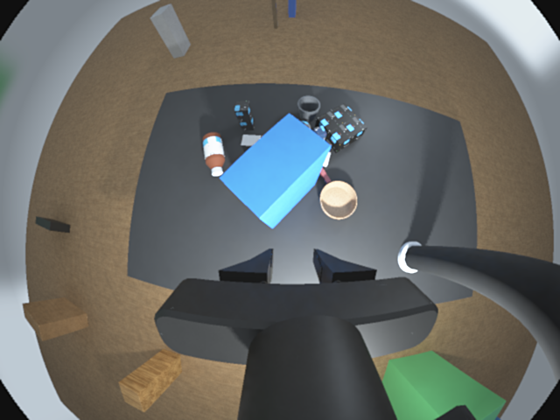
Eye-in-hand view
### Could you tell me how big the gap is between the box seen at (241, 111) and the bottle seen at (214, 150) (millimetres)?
roughly 66 mm

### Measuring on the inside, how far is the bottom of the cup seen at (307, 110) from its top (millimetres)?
roughly 55 mm

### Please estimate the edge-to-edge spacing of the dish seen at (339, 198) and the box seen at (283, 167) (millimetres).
roughly 27 mm

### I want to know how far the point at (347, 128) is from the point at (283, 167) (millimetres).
roughly 314 mm

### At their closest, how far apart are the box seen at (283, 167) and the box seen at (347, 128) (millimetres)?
roughly 116 mm

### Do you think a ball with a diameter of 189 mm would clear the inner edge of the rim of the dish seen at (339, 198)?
no

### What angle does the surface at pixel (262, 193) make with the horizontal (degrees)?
roughly 0°

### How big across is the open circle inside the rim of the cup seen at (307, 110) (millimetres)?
roughly 58 mm

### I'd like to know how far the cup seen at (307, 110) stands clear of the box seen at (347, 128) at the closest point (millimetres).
roughly 17 mm

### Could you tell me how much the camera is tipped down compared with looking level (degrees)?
roughly 81°

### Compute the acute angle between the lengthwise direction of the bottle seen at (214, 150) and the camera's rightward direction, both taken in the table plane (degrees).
roughly 75°

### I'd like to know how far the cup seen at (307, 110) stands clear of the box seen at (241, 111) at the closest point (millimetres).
roughly 132 mm

